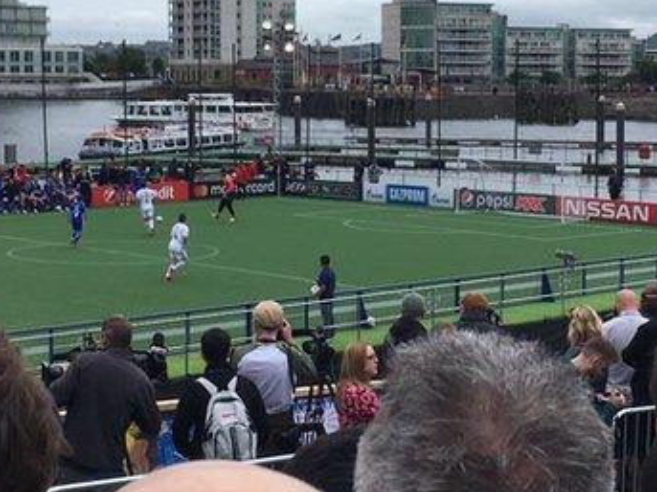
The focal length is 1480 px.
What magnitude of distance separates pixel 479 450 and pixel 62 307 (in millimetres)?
30435

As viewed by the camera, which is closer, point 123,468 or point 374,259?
point 123,468

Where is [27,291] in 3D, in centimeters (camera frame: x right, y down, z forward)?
(-704, 108, 3467)

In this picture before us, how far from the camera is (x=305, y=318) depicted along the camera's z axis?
25.4m

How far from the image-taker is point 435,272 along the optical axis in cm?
3800

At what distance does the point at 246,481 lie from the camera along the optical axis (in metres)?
1.92

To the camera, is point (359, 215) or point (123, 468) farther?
point (359, 215)

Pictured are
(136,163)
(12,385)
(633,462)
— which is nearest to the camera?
(12,385)

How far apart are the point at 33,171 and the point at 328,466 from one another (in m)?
61.9

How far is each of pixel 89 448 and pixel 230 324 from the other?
52.9ft

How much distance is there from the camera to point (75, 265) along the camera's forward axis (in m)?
39.6

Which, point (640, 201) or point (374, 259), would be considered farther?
point (640, 201)

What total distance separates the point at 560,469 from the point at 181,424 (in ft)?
31.1

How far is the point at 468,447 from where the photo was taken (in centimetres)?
259

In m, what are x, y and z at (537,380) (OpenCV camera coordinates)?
(0.39, 0.25, 2.74)

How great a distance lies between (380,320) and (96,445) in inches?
667

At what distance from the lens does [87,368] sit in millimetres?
10339

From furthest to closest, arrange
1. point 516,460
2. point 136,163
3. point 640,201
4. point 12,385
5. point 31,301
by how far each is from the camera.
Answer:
point 136,163, point 640,201, point 31,301, point 12,385, point 516,460

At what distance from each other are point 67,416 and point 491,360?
7.96 meters

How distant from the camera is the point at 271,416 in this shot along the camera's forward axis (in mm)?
12792

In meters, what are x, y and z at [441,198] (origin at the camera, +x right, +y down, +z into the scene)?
(4.37, -1.84, 57.29)

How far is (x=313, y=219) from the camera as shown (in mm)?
51768

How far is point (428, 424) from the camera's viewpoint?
104 inches
